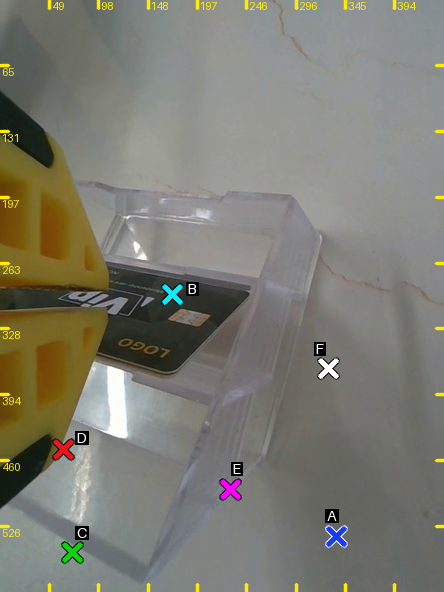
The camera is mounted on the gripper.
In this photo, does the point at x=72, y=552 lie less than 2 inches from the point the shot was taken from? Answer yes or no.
No
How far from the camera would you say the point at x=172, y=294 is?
Roughly 5 inches
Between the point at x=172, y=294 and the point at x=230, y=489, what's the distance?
Roughly 3 inches
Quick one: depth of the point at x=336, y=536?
Roughly 4 inches
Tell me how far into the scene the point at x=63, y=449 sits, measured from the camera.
Roughly 6 inches
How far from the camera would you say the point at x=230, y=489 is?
Roughly 5 inches
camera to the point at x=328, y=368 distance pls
Roughly 5 inches
